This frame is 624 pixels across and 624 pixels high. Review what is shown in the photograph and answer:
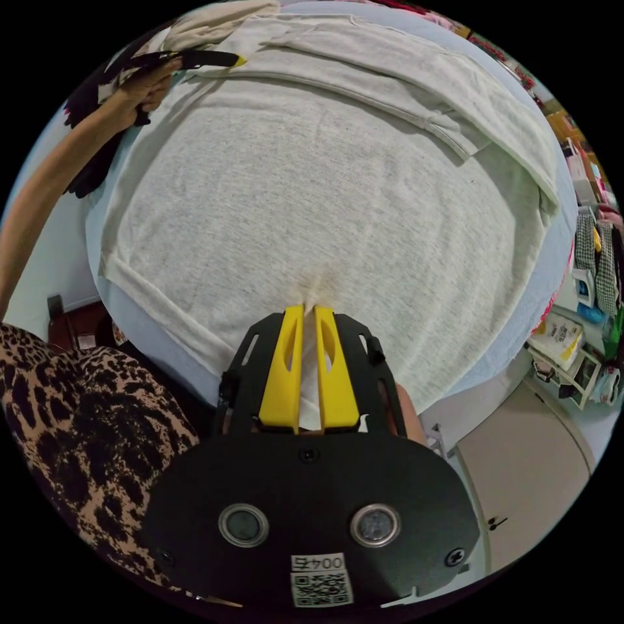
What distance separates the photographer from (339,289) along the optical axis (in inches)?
7.72

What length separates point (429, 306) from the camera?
0.185 m

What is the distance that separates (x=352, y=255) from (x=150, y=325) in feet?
1.232

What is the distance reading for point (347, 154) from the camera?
0.151 m

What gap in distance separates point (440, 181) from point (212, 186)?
0.913 feet

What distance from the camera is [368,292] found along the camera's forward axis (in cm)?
19.3

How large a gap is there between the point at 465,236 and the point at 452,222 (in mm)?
24

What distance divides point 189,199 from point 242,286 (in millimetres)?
154

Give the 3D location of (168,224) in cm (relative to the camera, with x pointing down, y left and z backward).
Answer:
(-13.5, 21.4, -19.9)

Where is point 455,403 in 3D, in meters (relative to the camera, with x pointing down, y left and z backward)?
(0.805, -1.324, -1.231)

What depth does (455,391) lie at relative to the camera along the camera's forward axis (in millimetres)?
209

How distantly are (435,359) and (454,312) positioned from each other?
65 millimetres

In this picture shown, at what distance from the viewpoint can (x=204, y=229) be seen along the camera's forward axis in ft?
0.639

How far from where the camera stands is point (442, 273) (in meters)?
0.173

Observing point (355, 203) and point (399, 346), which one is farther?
point (399, 346)

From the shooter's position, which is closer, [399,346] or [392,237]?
[392,237]

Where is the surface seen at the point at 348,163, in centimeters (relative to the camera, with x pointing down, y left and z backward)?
(-16.6, -3.9, -15.4)

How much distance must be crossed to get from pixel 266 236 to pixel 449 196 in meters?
0.219

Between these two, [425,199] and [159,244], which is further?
[159,244]

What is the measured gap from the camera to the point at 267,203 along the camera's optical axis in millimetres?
179

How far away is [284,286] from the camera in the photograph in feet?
0.668
